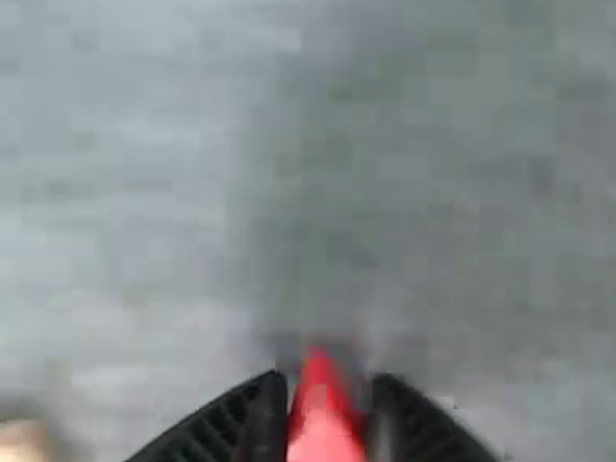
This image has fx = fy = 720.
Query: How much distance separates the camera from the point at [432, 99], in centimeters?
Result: ~11.2 centimetres.
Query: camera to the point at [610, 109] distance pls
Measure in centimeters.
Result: ~11.0 centimetres.
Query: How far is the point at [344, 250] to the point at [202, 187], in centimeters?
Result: ~2.6 centimetres.
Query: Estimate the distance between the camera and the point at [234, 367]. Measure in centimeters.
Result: ~12.8 centimetres.
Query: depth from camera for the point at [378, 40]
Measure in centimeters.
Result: ~11.0 centimetres.
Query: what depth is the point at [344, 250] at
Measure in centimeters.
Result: ~12.0 centimetres.
